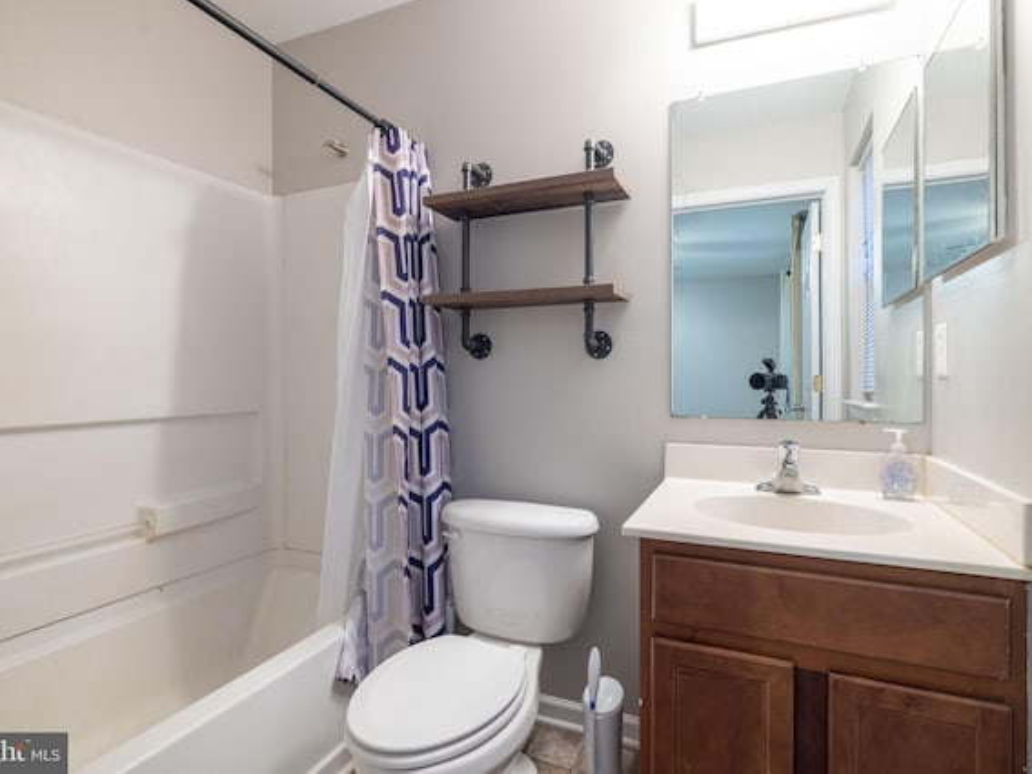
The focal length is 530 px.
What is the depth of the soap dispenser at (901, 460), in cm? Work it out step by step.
Opposite edges: (899, 428), (899, 499)
Real size ≈ 17.5 cm
Size in pixels = 499 - 428 = 71 px
Depth = focal length * real size / size in pixels = 530 * 17.5 / 71 = 130.6 cm
